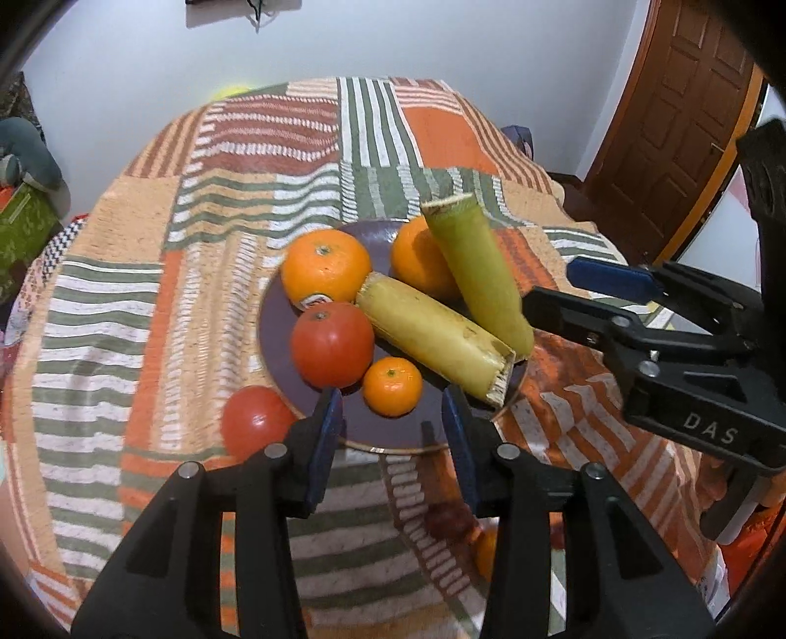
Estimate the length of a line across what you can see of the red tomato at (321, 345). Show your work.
Real span ~ 4.7 cm
Endpoints: (290, 345), (373, 345)
Span in pixels = 373 - 290 = 83 px
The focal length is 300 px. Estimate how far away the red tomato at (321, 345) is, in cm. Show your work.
Distance = focal length * real span / span in pixels = 300 * 4.7 / 83 = 17.0 cm
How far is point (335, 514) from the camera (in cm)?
13.3
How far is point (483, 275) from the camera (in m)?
0.164
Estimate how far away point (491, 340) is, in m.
0.164
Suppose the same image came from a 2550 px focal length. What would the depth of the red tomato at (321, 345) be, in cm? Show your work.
Distance = focal length * real span / span in pixels = 2550 * 4.7 / 83 = 144.4 cm
